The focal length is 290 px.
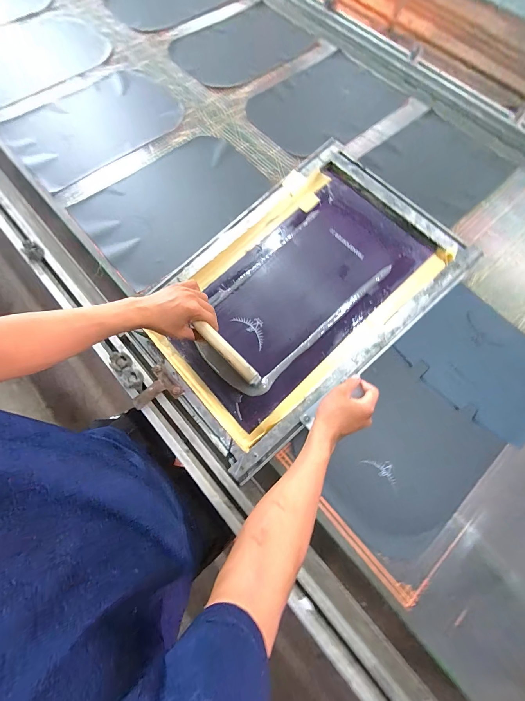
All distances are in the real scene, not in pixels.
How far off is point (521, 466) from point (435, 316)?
340 millimetres

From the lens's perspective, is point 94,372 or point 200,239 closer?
point 200,239

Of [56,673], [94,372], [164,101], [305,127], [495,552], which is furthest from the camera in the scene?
[94,372]

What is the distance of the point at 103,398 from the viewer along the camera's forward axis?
4.505 ft

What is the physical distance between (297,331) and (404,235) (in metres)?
0.304

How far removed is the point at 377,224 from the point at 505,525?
63.5 centimetres

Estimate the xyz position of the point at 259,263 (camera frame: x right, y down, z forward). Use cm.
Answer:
(-0.6, -19.3, 63.4)

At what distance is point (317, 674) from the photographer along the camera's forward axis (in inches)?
42.42

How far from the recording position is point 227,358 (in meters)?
0.478

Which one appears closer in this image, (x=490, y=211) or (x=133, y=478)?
(x=133, y=478)

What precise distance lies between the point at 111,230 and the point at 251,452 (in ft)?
2.103

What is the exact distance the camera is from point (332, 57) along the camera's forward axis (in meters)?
0.959

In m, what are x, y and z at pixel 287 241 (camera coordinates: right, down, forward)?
(0.057, -0.244, 0.643)

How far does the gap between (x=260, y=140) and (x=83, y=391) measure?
50.18 inches

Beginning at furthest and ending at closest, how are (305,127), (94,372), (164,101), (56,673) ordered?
(94,372) > (305,127) > (164,101) > (56,673)

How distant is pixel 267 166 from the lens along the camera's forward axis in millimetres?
799

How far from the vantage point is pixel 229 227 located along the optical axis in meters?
0.636

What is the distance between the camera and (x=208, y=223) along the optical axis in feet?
2.492

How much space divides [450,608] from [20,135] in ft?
5.063

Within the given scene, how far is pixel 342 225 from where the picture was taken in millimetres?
634

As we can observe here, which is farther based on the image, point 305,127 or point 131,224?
point 305,127

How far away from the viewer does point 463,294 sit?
667 mm

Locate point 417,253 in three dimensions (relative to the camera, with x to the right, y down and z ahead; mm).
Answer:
(325, -204, 599)
